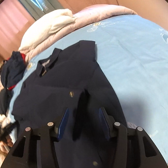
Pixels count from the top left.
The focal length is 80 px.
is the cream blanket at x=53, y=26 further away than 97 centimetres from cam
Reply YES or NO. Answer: NO
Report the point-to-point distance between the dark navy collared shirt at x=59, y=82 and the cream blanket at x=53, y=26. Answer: around 48.8 centimetres
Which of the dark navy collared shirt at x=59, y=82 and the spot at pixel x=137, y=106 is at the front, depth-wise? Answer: the spot at pixel x=137, y=106
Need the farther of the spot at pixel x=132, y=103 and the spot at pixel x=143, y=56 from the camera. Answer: the spot at pixel x=143, y=56
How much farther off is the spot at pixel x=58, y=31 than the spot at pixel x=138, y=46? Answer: around 27.9 centimetres
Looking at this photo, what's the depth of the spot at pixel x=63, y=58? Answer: around 31.4 centimetres
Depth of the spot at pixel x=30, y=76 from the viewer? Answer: around 39.2 centimetres
